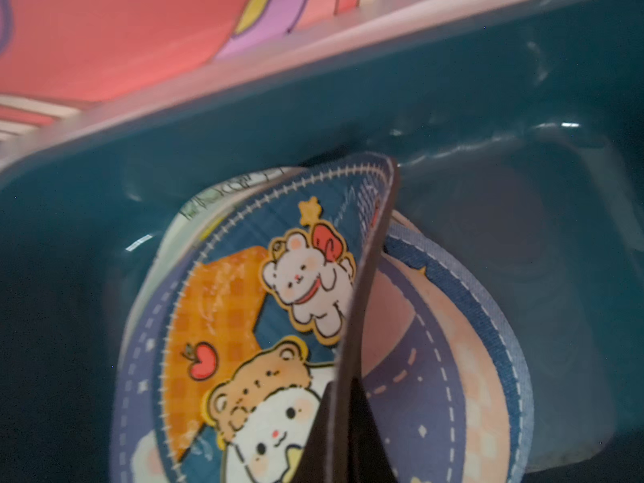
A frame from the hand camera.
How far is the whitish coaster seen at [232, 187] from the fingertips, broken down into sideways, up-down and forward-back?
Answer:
About 2.6 inches left, 1.7 inches up and 3.5 inches forward.
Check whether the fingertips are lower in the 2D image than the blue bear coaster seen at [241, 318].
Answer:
Yes.
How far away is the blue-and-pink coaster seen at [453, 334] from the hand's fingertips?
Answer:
About 2.2 inches from the blue-and-pink coaster seen at [453, 334].
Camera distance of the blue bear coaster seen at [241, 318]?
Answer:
About 5.2 inches.
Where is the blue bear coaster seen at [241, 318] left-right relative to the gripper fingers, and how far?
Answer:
2.1 inches left or so.
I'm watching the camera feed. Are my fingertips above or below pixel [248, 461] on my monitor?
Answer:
In the shot, the fingertips are above pixel [248, 461].
